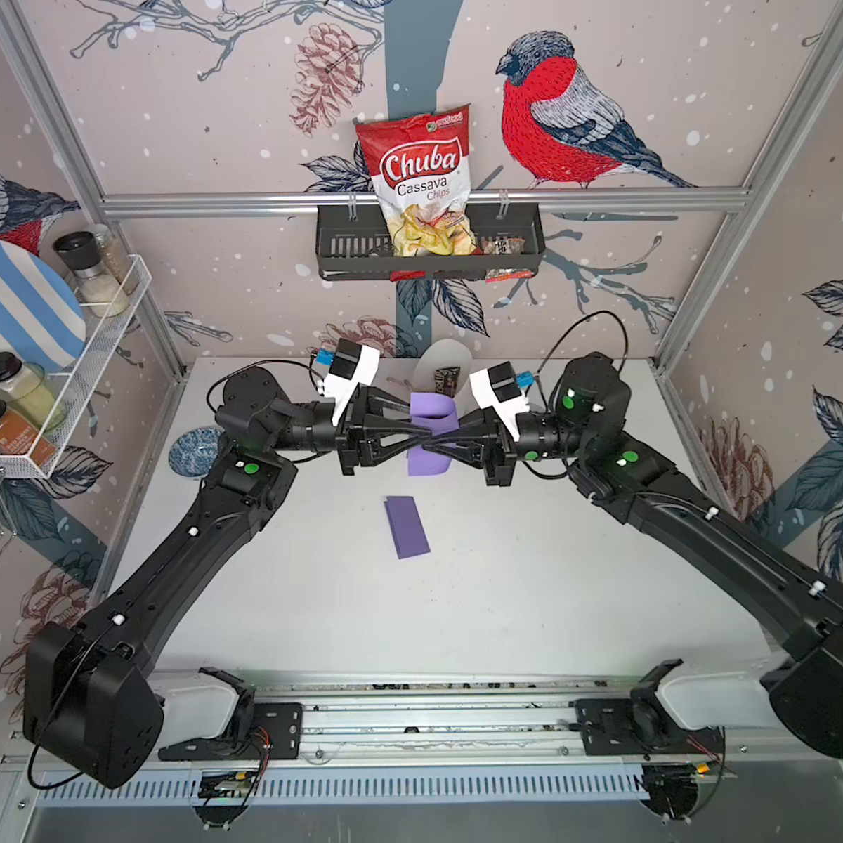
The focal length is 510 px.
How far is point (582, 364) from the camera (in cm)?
56.2
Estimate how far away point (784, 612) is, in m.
0.434
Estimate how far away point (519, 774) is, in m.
0.717
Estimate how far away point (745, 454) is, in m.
1.003
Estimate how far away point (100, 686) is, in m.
0.390
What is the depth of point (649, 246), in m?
1.080
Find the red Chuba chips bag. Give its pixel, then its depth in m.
(419, 163), 0.810 m
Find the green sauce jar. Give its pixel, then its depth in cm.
(46, 413), 67.4 cm
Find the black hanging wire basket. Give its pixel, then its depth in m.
(510, 242), 0.925 m
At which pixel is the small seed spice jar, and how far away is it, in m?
(112, 258), 0.863 m
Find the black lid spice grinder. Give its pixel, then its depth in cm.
(81, 251), 79.6 cm
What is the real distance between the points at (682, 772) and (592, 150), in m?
0.997
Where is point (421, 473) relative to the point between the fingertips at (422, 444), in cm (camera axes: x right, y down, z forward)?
0.0, 3.9, 2.5
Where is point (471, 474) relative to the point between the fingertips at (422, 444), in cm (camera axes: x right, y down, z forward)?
6.0, 3.7, 0.4
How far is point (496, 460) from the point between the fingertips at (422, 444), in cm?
9.0
